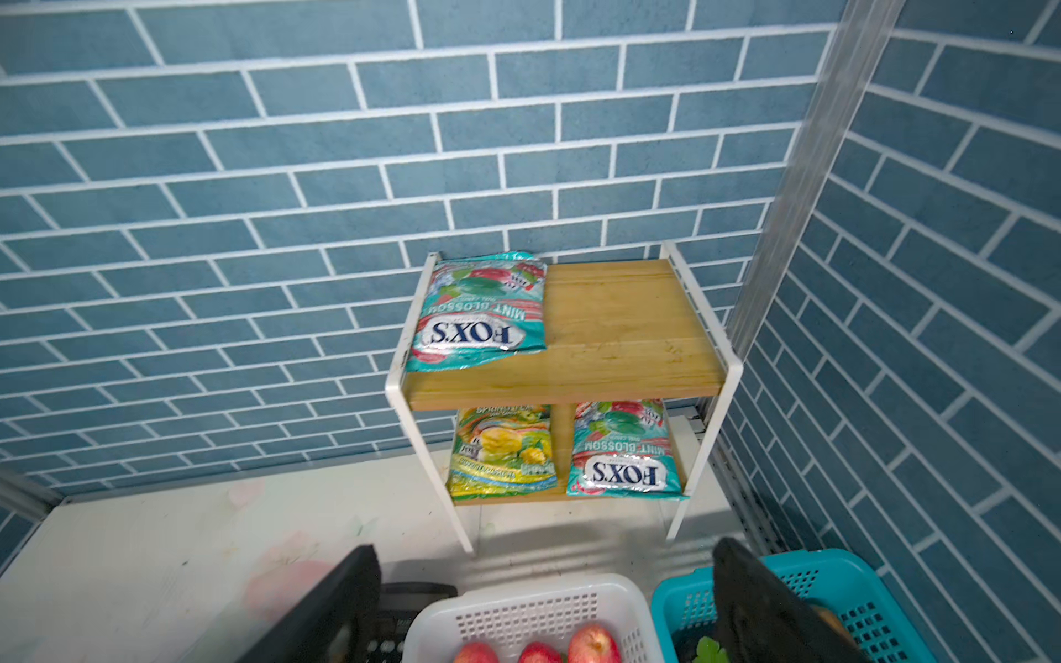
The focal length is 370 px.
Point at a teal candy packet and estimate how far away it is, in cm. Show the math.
Position in the image: (481, 323)
Opposite edges: (420, 319), (542, 302)
Size in pixels = sqrt((542 - 420)**2 + (319 - 302)**2) = 123 px
True size ~ 12.3 cm
Depth = focal length * true size / size in pixels = 370 * 12.3 / 123 = 37.0 cm
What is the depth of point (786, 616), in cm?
6.8
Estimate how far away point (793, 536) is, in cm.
57.1
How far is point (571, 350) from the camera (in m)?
0.370
